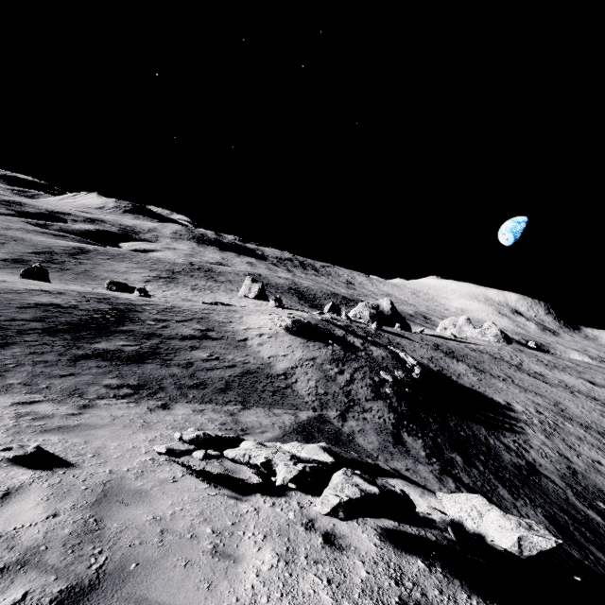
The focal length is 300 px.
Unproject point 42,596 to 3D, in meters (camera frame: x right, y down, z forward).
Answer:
(-2.23, 2.52, 2.59)

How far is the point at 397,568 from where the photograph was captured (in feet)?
11.6

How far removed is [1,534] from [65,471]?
1.33 m

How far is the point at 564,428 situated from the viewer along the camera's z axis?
26.4 metres

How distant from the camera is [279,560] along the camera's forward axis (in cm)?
362

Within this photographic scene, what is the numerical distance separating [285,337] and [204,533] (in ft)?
63.2

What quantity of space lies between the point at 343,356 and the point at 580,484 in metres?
15.2

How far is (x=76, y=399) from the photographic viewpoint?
26.2 ft

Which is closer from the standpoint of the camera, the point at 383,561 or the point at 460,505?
the point at 383,561

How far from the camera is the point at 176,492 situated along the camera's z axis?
464 centimetres

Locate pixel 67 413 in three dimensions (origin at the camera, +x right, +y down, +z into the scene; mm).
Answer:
(-5227, 2471, 6730)

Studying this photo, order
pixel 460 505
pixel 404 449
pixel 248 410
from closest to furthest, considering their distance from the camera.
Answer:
pixel 460 505 → pixel 248 410 → pixel 404 449

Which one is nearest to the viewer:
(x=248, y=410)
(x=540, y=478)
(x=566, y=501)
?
(x=248, y=410)

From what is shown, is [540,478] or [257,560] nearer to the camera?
[257,560]

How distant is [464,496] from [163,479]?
15.7 feet

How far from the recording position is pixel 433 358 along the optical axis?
39.2 m

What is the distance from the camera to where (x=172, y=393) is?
1053cm

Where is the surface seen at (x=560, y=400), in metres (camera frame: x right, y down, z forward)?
(31.00, 11.78, 36.41)

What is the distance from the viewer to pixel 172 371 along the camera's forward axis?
12500 mm

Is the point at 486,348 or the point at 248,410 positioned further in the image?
the point at 486,348

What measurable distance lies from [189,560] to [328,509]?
1824mm

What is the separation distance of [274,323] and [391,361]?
35.3ft

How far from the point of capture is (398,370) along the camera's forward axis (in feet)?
81.6
